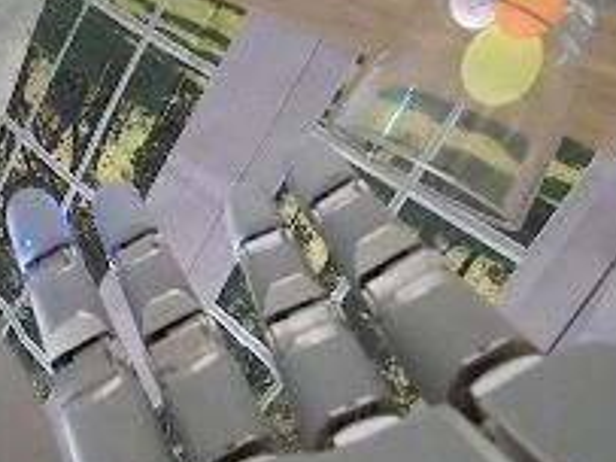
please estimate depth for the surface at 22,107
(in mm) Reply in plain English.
The z-distance from the camera to the surface at 22,107 is 937 millimeters.
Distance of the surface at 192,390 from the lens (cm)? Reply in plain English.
In camera coordinates, the surface at 192,390 has a depth of 11.9 centimeters.
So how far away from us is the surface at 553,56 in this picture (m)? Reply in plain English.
Looking through the camera, the surface at 553,56 is about 0.304 meters away.
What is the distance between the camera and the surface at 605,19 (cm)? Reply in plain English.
The surface at 605,19 lies at roughly 37.6 centimeters from the camera.
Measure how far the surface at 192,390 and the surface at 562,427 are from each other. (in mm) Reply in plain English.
From the surface at 192,390 to the surface at 562,427 it is 65 millimeters.
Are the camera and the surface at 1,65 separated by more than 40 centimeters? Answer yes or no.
Yes
